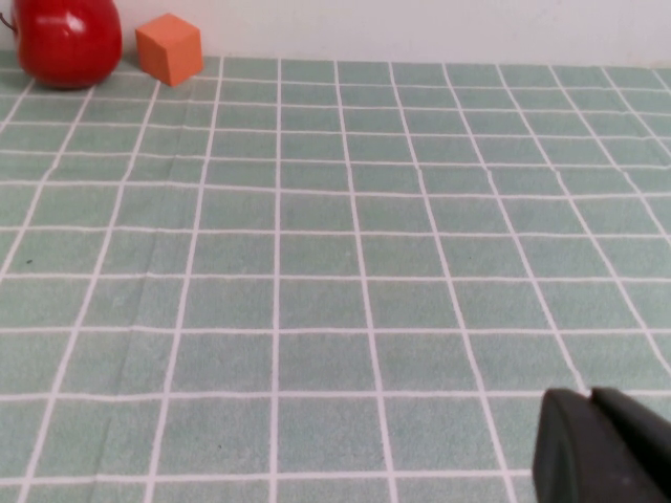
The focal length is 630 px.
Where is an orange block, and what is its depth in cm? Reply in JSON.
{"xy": [169, 42], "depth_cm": 49.1}
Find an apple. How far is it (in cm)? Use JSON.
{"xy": [66, 39], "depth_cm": 45.1}
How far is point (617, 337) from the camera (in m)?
0.343
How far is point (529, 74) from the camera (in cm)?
57.6
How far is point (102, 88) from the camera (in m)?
0.496
